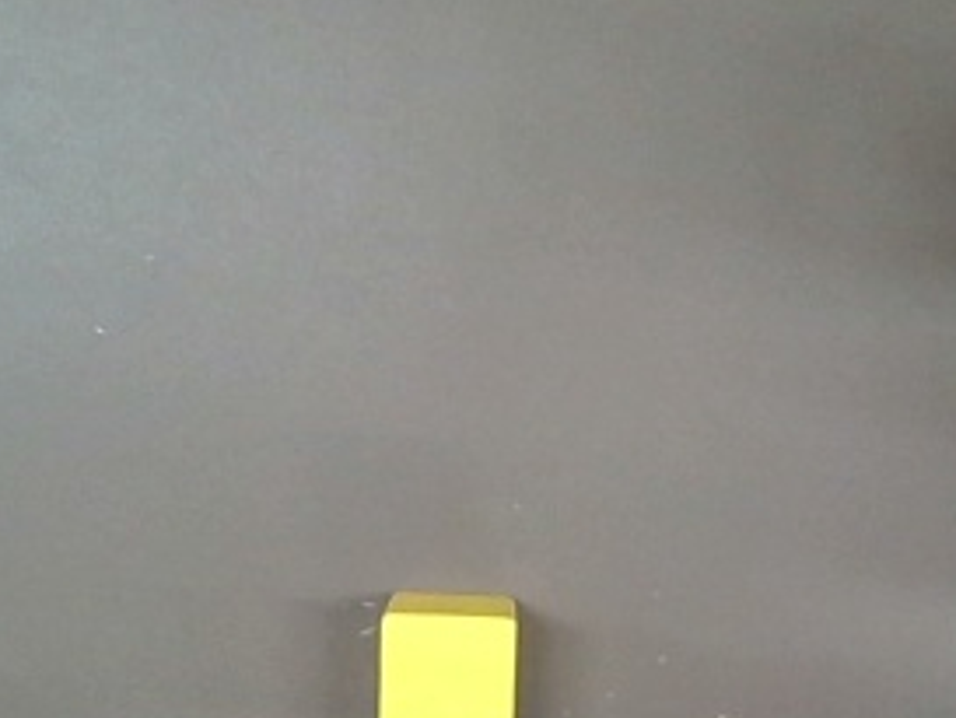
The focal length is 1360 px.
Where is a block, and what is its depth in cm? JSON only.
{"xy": [446, 670], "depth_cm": 50.1}
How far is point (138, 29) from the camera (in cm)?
51.7
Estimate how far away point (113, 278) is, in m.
0.528
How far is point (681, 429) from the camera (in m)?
0.544
